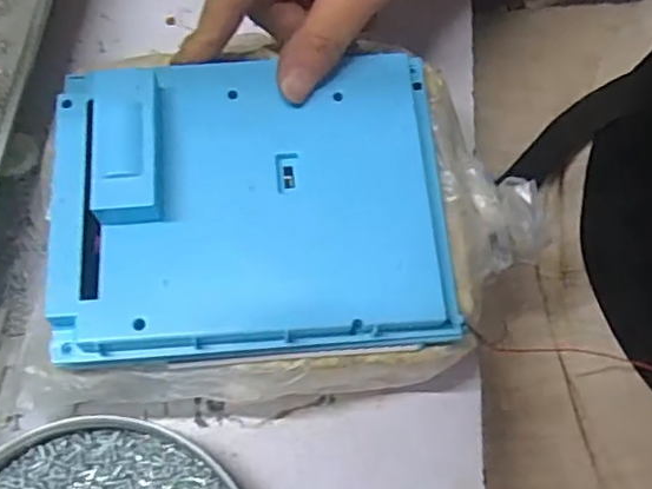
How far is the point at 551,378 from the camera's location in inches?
15.55

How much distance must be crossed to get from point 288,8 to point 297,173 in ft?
0.24

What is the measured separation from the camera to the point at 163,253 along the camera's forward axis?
0.869ft

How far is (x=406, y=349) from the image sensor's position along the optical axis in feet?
0.91

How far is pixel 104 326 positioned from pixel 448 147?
169 millimetres

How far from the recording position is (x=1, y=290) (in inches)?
12.47

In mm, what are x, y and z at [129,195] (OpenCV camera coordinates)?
(-74, -19, 256)

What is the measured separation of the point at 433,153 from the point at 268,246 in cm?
8.7

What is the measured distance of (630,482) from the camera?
15.14 inches

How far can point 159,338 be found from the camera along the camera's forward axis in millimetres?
255

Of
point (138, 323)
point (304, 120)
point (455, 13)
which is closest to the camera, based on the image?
point (138, 323)

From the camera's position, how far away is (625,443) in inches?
14.92

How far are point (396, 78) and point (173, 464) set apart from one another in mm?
191

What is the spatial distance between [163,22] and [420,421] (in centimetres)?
24.3

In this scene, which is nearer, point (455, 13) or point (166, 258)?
point (166, 258)

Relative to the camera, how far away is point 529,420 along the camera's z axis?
397 mm

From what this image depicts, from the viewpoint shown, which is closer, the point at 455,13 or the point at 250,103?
the point at 250,103

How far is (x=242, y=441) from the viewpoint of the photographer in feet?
1.00

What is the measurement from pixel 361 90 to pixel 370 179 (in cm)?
4.0

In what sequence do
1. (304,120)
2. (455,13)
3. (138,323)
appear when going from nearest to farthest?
(138,323)
(304,120)
(455,13)

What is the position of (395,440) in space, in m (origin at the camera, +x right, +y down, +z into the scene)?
(0.031, 0.087, 0.308)

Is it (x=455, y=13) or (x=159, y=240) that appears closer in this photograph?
(x=159, y=240)

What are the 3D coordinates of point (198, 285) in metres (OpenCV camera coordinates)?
(-0.049, 0.016, 0.263)
